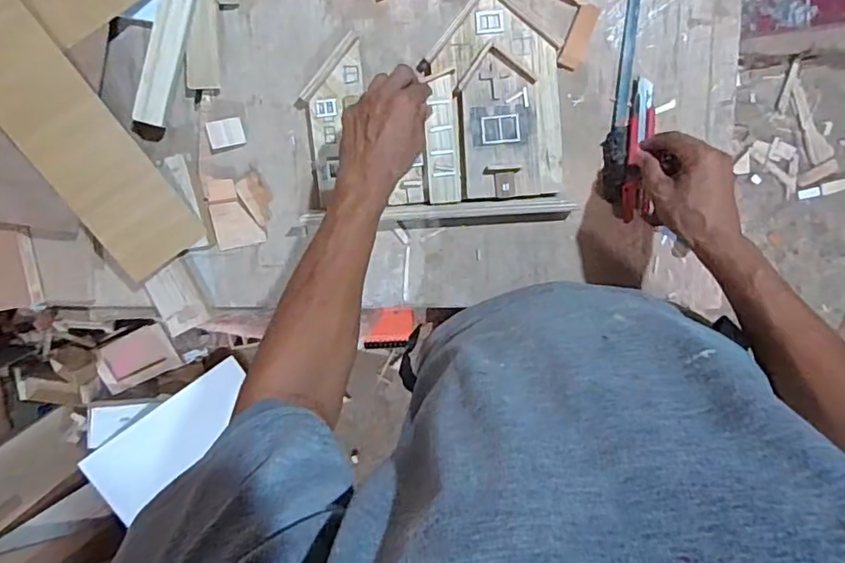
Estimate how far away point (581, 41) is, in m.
0.63
